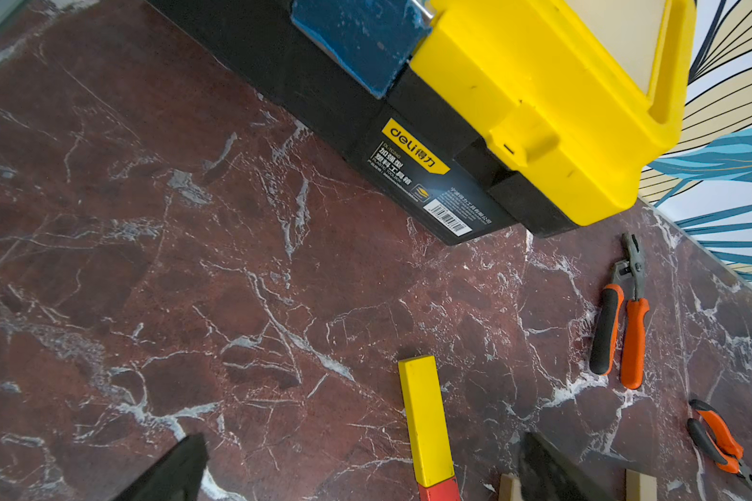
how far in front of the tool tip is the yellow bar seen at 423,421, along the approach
4.6 in.
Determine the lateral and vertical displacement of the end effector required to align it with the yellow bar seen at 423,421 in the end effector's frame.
2.0 in to the right; 5.3 in down.
